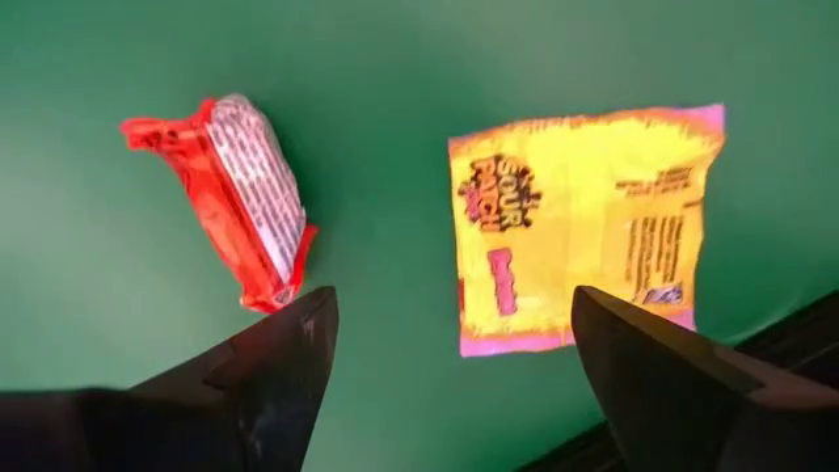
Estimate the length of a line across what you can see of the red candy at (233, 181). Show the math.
Actual size ≈ 5.7 cm
Endpoints: (186, 118), (303, 277)
Size in the image = √((303 - 186)² + (277 - 118)²) = 197 px
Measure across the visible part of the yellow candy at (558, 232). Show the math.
Actual size ≈ 7.7 cm
Endpoints: (455, 241), (702, 221)
Size in the image = √((702 - 455)² + (241 - 221)²) = 248 px
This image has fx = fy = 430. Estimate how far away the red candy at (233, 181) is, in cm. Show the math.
Depth = focal length · actual size / size in the image = 430 · 5.7 / 197 = 12.4 cm
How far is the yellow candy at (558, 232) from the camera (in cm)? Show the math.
Depth = focal length · actual size / size in the image = 430 · 7.7 / 248 = 13.4 cm
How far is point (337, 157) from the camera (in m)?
0.134
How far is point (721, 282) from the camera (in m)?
0.141
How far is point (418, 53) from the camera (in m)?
0.123
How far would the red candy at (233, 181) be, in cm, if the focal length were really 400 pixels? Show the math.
Depth = focal length · actual size / size in the image = 400 · 5.7 / 197 = 11.6 cm
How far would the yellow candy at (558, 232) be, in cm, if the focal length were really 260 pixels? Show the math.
Depth = focal length · actual size / size in the image = 260 · 7.7 / 248 = 8.1 cm
